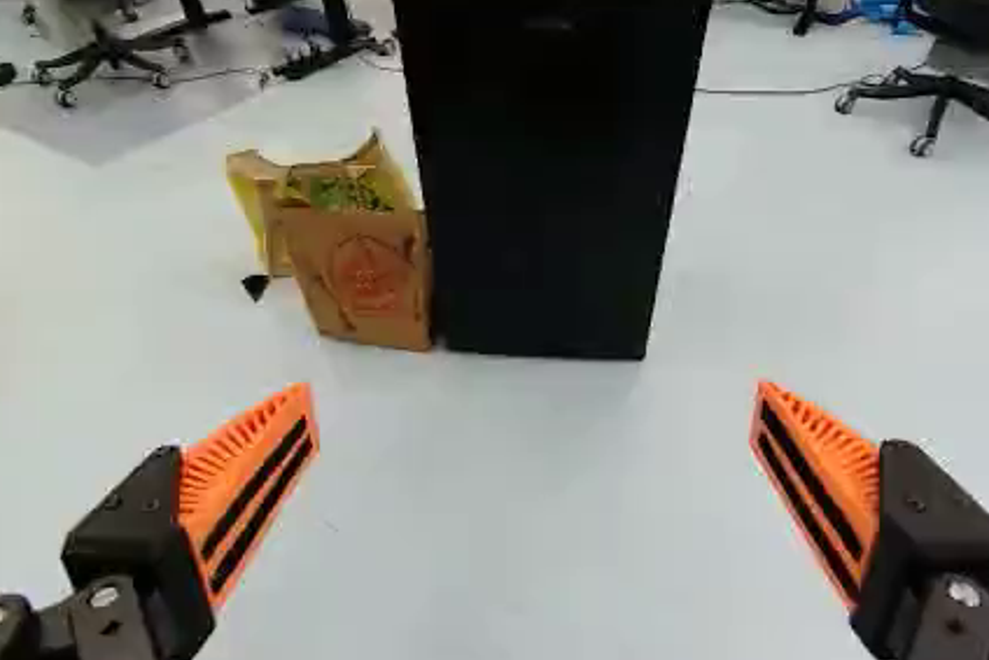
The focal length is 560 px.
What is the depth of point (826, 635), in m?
0.819
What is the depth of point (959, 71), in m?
2.050
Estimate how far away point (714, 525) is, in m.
0.945
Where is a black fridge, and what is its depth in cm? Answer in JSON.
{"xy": [549, 40], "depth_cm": 80.5}
